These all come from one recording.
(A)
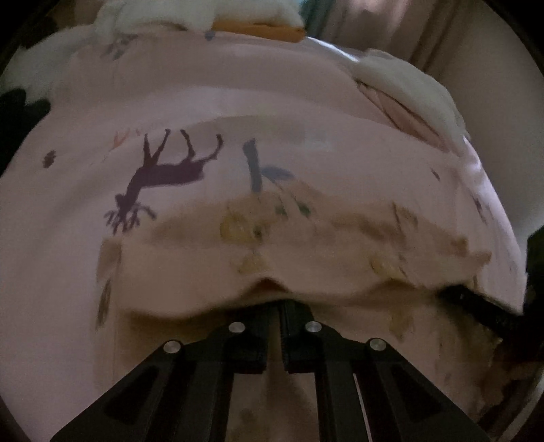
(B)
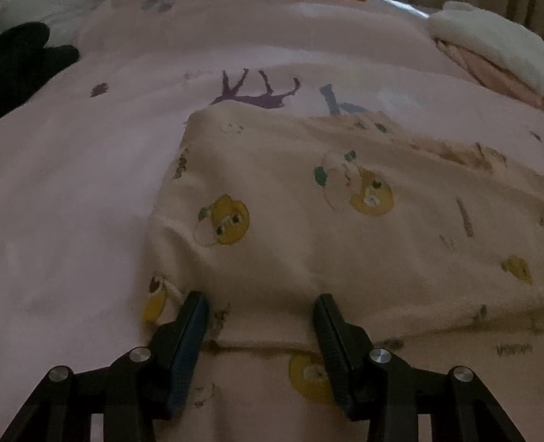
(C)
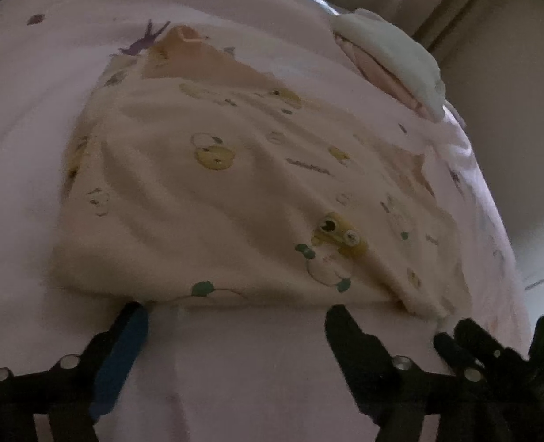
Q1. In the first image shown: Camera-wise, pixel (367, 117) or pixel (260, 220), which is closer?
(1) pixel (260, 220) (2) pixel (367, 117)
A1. 1

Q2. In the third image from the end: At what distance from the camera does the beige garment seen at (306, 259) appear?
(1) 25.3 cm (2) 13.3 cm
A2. 2

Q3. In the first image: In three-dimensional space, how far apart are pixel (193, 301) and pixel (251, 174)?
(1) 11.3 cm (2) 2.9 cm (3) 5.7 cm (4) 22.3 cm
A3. 1

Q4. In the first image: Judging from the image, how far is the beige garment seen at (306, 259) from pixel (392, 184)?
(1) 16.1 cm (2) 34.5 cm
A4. 1

